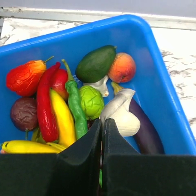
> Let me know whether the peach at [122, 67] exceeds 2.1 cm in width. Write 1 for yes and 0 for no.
1
